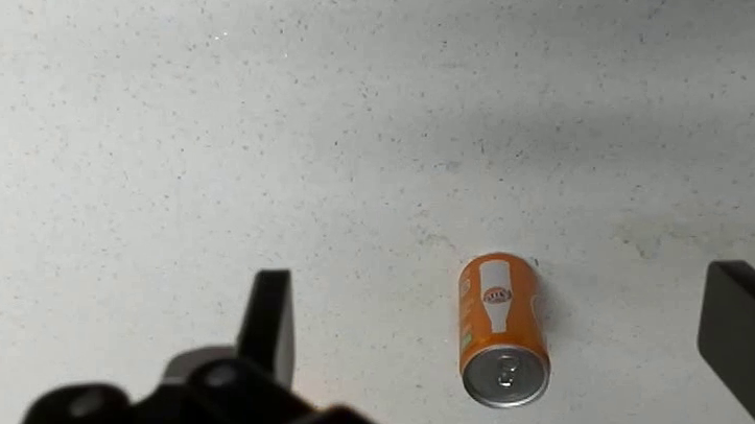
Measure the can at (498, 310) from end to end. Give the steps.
True span: about 10.5 cm
Edges: (492, 254), (509, 407)
Span in pixels = sqrt((509 - 492)^2 + (407 - 254)^2) = 154 px
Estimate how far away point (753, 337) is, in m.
0.141
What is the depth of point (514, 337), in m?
0.463
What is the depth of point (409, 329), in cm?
58.2
